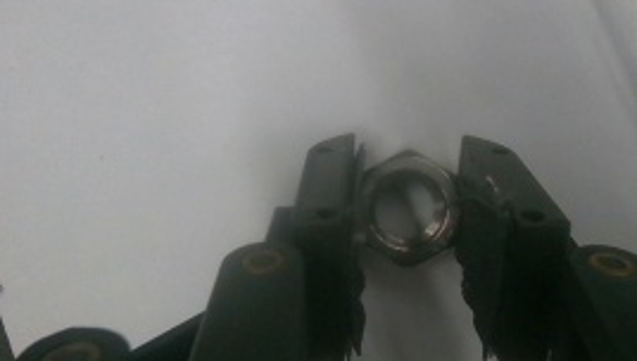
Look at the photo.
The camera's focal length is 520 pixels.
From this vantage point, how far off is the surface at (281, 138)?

about 114 millimeters

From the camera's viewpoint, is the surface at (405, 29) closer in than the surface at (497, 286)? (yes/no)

no

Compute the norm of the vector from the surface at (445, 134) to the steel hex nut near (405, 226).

about 27 millimeters

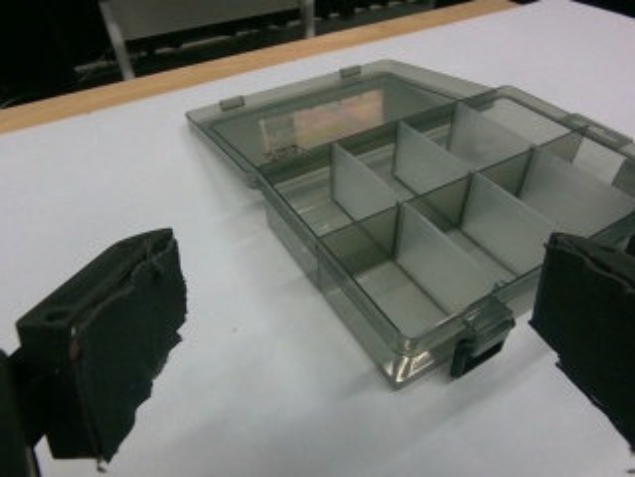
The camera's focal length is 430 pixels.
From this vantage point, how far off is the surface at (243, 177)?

about 288 millimeters

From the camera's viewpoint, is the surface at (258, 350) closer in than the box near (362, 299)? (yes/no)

no

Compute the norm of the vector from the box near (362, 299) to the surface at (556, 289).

about 91 millimeters

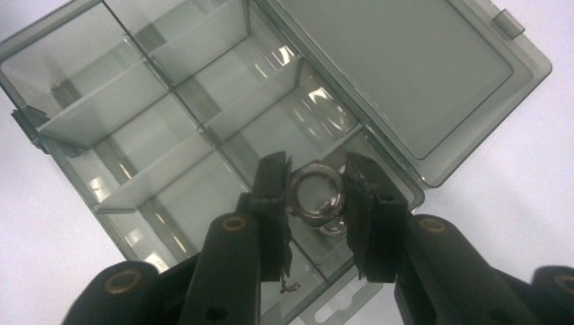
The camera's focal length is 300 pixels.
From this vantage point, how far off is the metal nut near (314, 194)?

about 97 millimeters

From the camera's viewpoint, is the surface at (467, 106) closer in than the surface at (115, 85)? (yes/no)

no

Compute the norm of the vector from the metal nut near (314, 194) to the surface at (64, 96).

about 181 millimeters

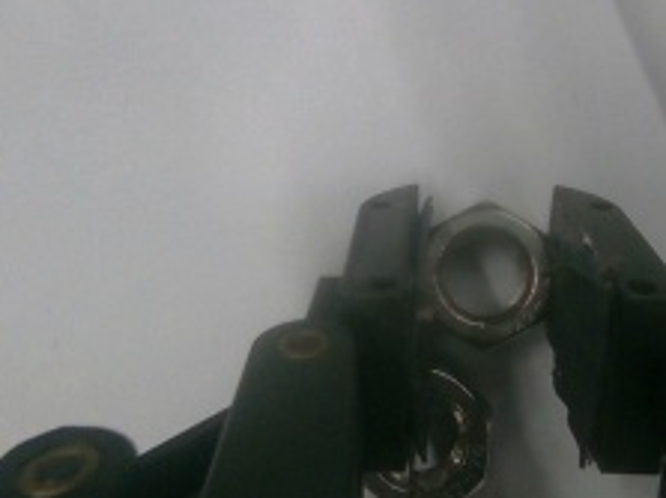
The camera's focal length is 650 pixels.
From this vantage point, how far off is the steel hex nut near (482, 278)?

about 93 millimeters

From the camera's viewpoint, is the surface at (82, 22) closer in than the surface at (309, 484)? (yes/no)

no

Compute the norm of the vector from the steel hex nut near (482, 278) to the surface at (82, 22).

about 91 millimeters

